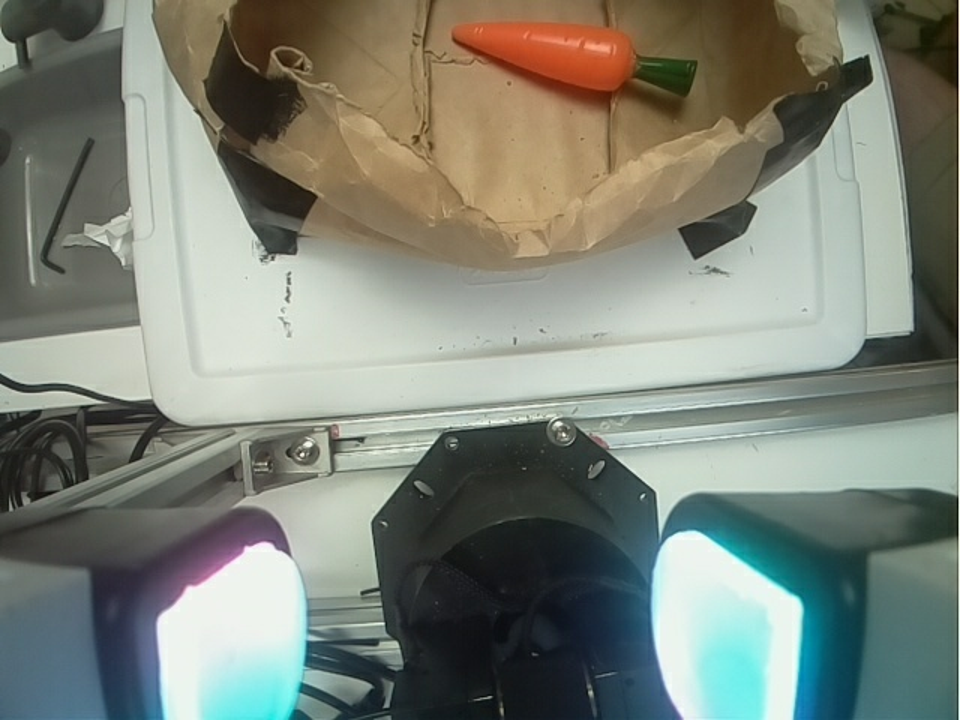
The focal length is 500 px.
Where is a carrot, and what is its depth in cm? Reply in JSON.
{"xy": [585, 56], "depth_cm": 24.4}
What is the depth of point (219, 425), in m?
0.281
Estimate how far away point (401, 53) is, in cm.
26.0
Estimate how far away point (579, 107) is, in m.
0.263
